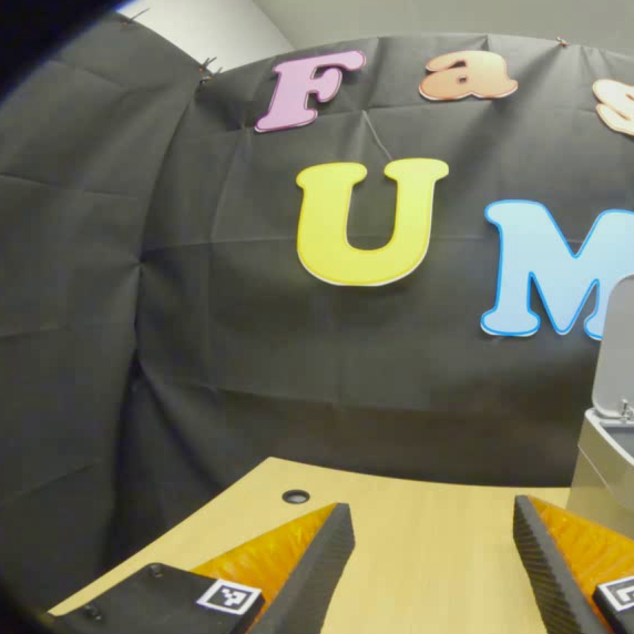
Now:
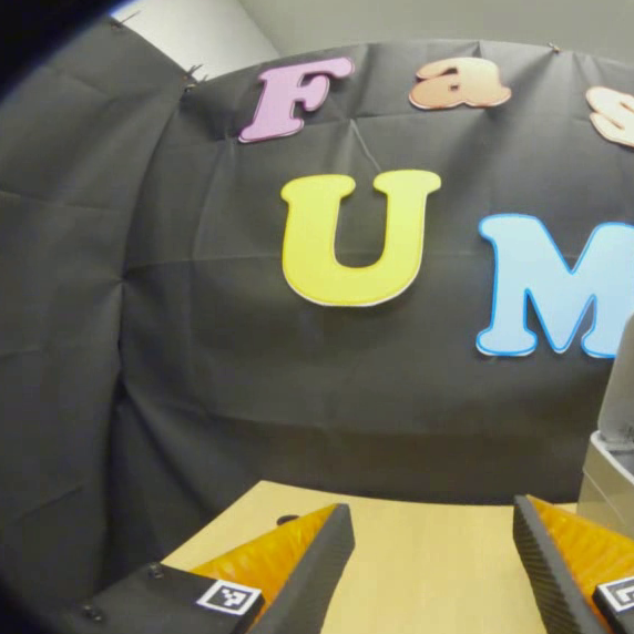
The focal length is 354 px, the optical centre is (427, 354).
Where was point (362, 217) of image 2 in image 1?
[373, 203]
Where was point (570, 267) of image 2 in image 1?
[574, 252]
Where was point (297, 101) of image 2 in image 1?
[311, 92]
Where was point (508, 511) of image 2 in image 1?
[508, 498]
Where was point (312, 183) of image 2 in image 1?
[325, 170]
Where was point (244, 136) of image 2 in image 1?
[260, 126]
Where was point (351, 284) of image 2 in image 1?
[362, 265]
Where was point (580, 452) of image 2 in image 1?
[576, 428]
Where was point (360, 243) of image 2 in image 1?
[371, 227]
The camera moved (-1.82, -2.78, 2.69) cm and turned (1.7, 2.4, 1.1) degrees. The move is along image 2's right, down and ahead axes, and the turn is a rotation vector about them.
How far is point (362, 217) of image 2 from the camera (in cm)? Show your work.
Match in image 1: (373, 203)
Lens distortion: too large to triangulate
Depth: about 70.9 cm
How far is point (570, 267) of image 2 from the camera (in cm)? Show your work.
Match in image 1: (574, 252)
Lens distortion: too large to triangulate
Depth: about 67.0 cm
